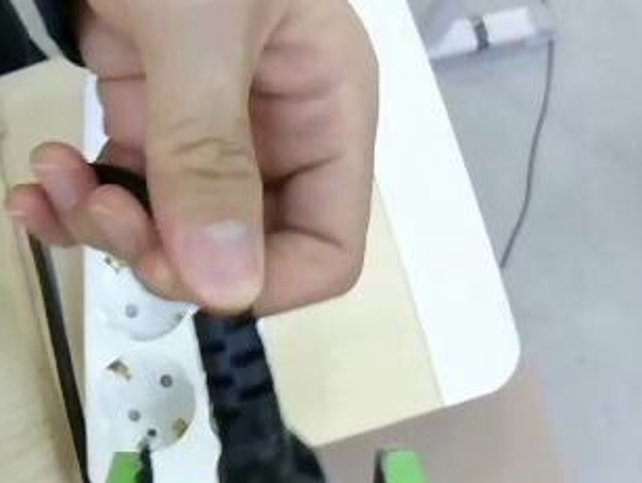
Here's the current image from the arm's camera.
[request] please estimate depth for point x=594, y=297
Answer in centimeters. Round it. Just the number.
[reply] 135
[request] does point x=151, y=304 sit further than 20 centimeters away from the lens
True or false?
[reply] true
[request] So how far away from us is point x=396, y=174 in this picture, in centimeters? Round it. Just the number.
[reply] 33
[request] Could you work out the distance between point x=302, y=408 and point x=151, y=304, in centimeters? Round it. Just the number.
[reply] 8
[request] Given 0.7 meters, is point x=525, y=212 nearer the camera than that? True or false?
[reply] false
